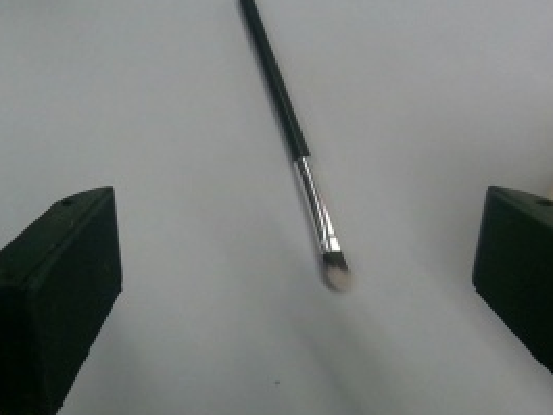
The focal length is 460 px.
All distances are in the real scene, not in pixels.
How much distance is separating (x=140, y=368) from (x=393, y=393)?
0.285 ft

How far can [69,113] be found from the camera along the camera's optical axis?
0.646ft

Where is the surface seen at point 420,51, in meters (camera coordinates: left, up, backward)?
(-0.067, 0.074, -0.214)

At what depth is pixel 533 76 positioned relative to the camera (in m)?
0.210

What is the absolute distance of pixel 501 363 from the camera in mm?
162

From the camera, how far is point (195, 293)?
0.551 ft

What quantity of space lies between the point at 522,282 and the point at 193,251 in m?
0.117

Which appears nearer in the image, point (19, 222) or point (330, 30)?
point (19, 222)

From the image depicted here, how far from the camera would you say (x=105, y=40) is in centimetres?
21.3

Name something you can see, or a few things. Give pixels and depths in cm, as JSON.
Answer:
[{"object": "brush", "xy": [293, 130], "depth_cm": 19.1}]

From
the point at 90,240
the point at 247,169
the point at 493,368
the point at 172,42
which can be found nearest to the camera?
the point at 90,240

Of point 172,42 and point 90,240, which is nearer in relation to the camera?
point 90,240

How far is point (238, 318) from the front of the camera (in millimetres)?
165

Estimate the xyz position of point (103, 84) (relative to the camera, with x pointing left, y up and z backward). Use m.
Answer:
(0.080, 0.057, -0.203)

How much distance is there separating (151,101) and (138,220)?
0.057 metres

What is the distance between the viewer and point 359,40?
21.6 cm

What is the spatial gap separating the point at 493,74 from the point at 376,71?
0.053m

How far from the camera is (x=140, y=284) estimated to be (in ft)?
0.554
